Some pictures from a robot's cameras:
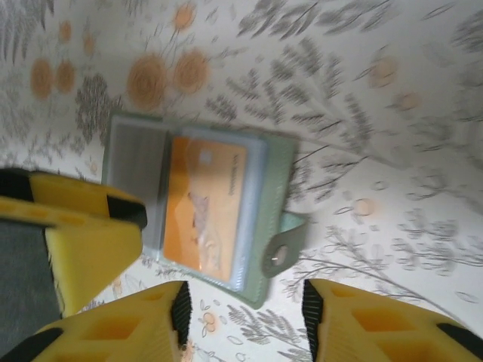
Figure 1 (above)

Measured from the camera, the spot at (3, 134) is thirteen inches away.
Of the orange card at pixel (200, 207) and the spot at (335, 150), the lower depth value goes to the spot at (335, 150).
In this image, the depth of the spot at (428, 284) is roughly five inches.
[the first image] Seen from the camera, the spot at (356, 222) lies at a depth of six inches.
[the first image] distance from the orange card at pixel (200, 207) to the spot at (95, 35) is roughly seven inches
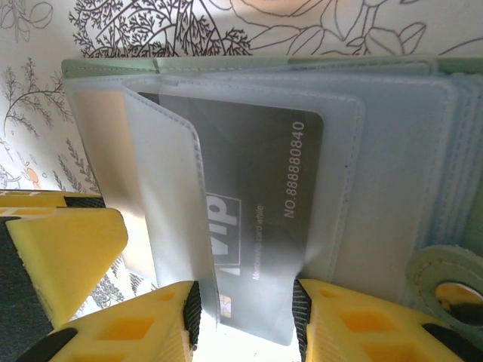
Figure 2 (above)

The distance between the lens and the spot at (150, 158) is four inches.
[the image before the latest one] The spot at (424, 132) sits five inches from the camera.
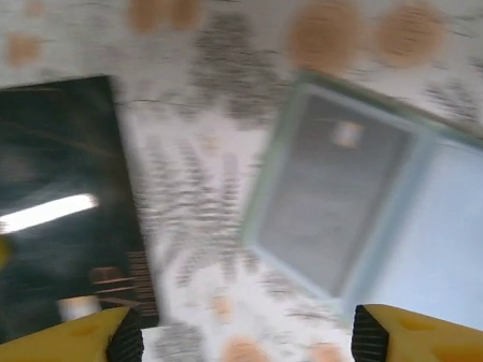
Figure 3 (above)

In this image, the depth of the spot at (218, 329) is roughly eleven inches.
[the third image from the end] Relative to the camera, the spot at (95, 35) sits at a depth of ten inches.
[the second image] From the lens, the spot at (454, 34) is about two inches away.
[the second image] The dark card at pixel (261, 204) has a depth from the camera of three inches.
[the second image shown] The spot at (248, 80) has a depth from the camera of three inches.
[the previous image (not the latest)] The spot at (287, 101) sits three inches from the camera.
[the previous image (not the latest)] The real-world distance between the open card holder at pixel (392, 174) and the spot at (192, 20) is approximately three inches.
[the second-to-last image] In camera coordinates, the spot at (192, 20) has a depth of three inches.
